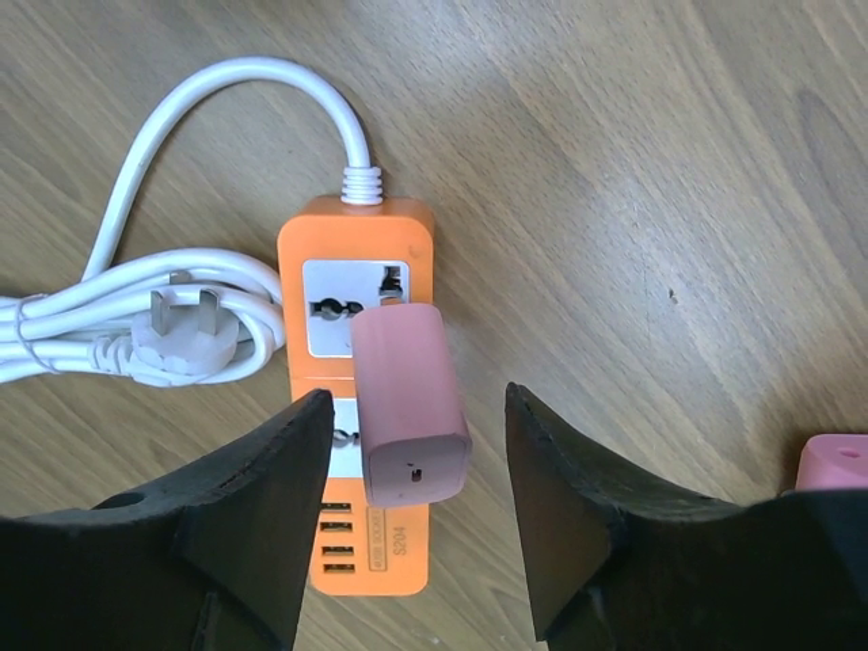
Is the orange power strip at (350, 258) within 4 centimetres of the line the gripper points along? Reply YES or NO.

YES

In the camera's frame, what displacement brings the orange power strip at (350, 258) to where the pink plug at (417, 446) is? Give left/right, up/down and forward/back. Answer in centimeters. A rough figure will do.

right by 2, then down by 5, then back by 3

